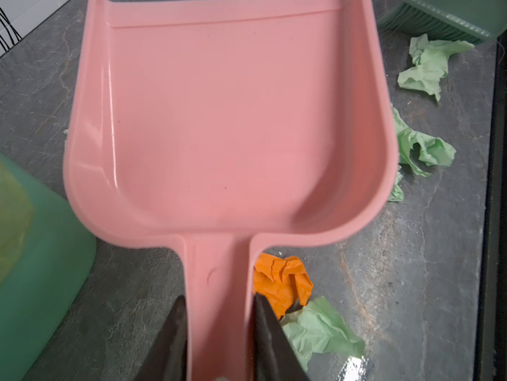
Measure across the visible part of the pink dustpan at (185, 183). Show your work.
True span ~ 12.4 cm
Opposite edges: (68, 195), (396, 163)
Span in pixels = sqrt((396 - 68)**2 + (195 - 163)**2) = 330 px
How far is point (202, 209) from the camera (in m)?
0.123
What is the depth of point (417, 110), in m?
0.314
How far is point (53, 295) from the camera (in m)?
0.200
